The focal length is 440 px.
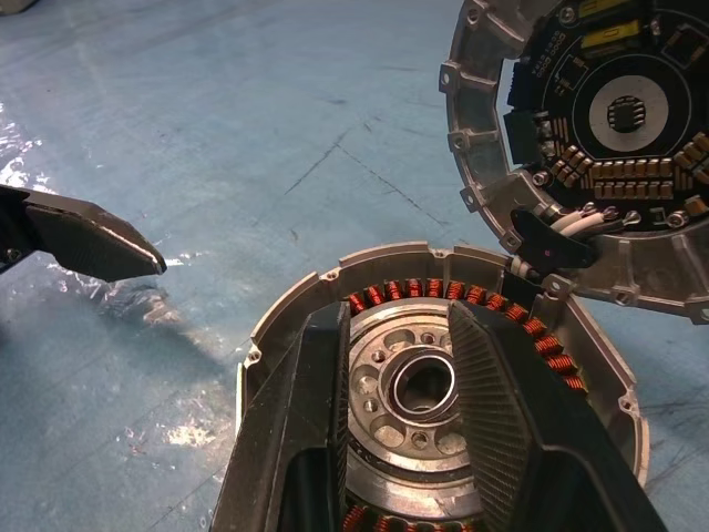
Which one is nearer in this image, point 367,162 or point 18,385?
point 18,385

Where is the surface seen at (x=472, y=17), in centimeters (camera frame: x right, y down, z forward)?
(3.0, -6.1, 10.6)

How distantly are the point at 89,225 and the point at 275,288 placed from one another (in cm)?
7.0

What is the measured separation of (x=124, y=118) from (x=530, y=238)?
0.300 meters

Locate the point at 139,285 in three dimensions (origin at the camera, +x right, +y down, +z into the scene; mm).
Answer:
(-90, 8, 188)

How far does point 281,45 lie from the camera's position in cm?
38.2

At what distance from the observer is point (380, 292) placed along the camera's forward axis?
5.42 inches

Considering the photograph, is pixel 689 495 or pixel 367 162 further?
pixel 367 162

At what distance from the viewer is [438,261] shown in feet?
0.455

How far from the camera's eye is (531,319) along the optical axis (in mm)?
124

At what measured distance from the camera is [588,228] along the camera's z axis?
0.108 metres

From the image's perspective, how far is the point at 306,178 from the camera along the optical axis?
0.763 ft

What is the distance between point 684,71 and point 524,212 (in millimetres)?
46

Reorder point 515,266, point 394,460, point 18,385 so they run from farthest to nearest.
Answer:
1. point 18,385
2. point 515,266
3. point 394,460

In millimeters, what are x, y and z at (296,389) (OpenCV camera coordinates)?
(-8, 19, 69)

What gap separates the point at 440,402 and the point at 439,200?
0.122 metres

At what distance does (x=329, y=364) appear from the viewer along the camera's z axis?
7.4 cm

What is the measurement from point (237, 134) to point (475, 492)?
0.803 ft

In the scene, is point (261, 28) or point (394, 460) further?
point (261, 28)

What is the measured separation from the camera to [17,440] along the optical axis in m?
0.143

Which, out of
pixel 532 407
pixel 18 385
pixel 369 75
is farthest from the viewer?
pixel 369 75

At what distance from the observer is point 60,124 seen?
0.314 metres

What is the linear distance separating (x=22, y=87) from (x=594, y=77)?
457 millimetres
